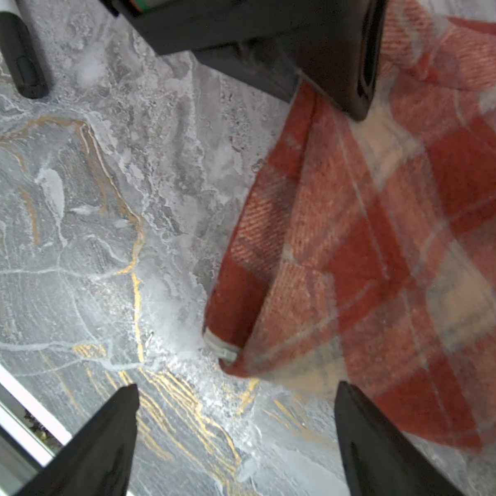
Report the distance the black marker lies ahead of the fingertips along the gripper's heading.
10.8 cm
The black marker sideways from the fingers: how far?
left by 11.9 cm
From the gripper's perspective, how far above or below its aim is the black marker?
up by 10.6 cm
